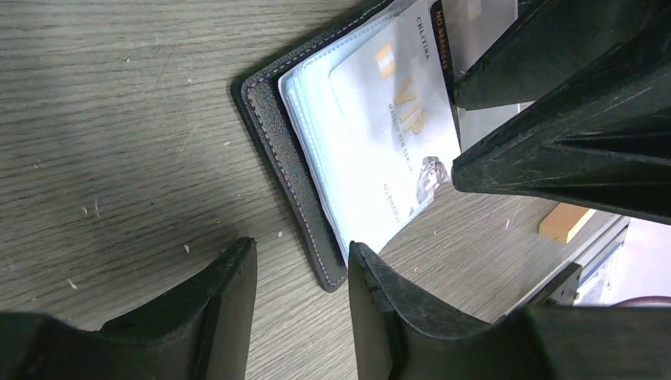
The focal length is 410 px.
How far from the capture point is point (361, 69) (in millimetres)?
153

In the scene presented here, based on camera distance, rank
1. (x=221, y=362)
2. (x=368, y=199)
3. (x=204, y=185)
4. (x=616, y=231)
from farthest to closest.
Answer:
(x=616, y=231) > (x=368, y=199) > (x=204, y=185) > (x=221, y=362)

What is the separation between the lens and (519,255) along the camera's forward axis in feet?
1.141

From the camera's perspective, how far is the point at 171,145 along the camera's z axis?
0.121 m

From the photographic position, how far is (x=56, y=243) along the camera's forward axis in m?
0.106

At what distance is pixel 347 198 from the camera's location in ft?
0.546

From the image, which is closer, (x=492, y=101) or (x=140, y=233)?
(x=140, y=233)

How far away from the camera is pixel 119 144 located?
0.361 ft

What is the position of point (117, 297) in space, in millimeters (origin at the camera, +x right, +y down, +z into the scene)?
(-67, 33, 121)

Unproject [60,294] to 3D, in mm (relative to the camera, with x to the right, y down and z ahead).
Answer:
(-77, 29, 109)

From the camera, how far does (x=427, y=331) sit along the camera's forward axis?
0.068m

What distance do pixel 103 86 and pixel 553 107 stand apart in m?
0.128

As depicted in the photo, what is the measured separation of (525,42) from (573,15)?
0.057 feet

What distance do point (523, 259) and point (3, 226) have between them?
359mm

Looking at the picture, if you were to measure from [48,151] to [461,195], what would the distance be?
0.213 m

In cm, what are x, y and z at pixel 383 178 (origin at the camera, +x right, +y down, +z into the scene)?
(2.0, -0.5, 17.8)

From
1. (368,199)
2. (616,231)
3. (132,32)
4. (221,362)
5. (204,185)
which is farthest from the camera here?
(616,231)

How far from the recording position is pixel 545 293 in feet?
1.353

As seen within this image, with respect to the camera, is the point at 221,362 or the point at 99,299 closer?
the point at 221,362

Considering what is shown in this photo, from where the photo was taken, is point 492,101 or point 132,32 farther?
point 492,101

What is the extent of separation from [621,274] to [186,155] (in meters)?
0.721

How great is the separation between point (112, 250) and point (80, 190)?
2.0 centimetres

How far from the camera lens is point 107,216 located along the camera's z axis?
0.113 metres
